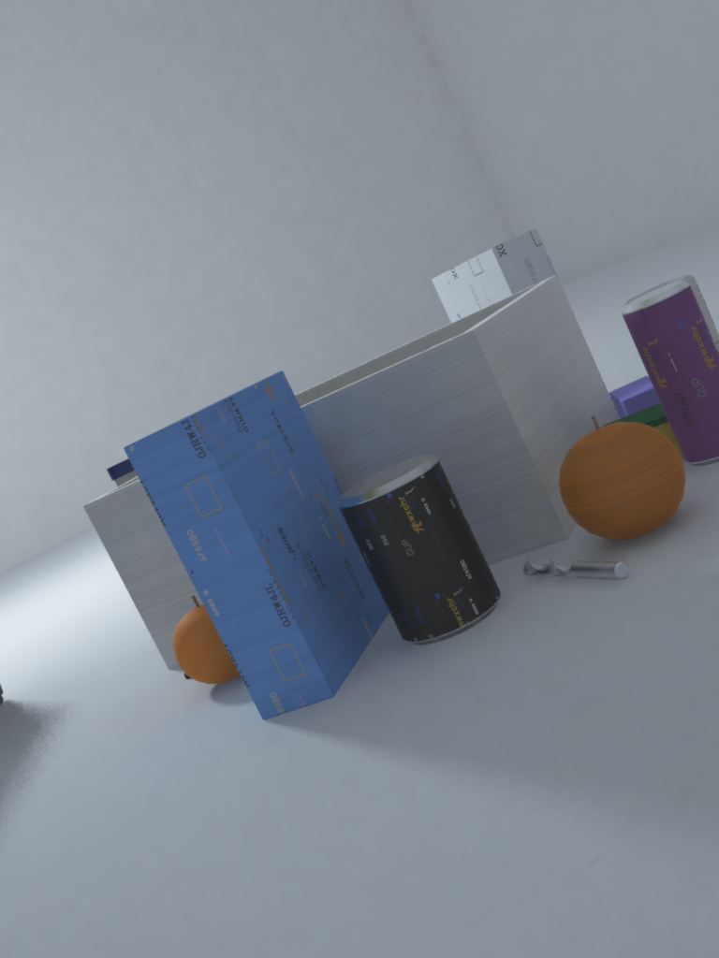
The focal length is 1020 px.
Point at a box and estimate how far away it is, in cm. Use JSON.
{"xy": [264, 542], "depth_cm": 65.1}
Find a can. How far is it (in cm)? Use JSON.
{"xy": [420, 550], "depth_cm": 65.2}
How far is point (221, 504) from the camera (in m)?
0.642
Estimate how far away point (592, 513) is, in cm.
66.3
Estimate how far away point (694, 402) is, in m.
0.756
